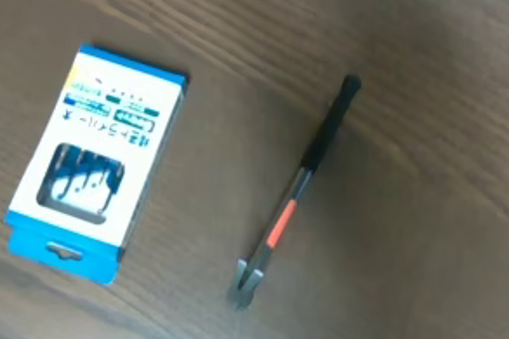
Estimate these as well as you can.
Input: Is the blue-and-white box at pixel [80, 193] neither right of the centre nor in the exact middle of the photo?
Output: yes
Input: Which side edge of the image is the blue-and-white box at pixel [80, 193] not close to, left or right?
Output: right
